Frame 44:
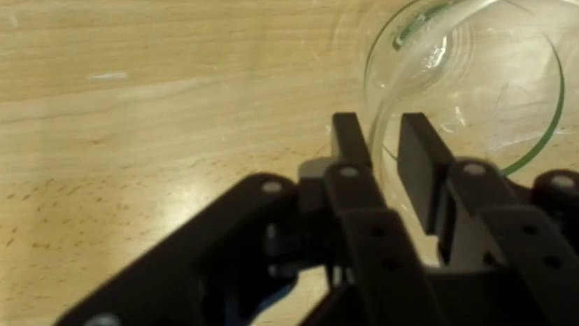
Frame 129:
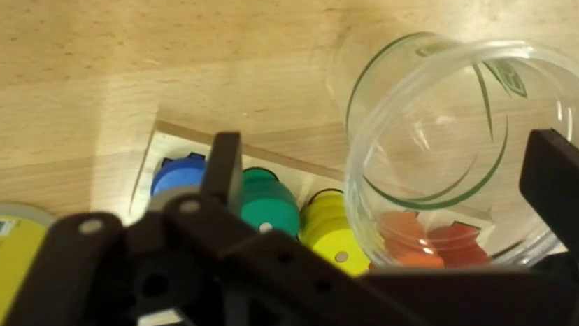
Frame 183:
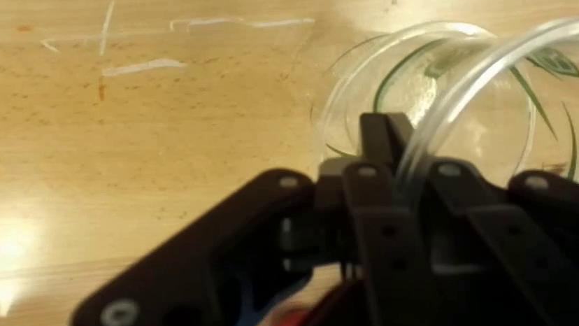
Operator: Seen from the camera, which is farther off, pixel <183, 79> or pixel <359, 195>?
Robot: As for pixel <183, 79> and pixel <359, 195>, the farther away is pixel <183, 79>.
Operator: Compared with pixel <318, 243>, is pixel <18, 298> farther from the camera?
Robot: Yes
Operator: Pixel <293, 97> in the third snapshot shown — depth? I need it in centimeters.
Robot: The z-distance from the camera to pixel <293, 97> in the third snapshot shown is 29.2cm.
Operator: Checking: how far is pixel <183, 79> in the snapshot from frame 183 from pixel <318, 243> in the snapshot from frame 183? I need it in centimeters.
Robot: The estimated distance from pixel <318, 243> in the snapshot from frame 183 to pixel <183, 79> in the snapshot from frame 183 is 17.1cm.
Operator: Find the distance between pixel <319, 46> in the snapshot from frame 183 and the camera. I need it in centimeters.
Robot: In camera coordinates, pixel <319, 46> in the snapshot from frame 183 has a depth of 28.2cm.
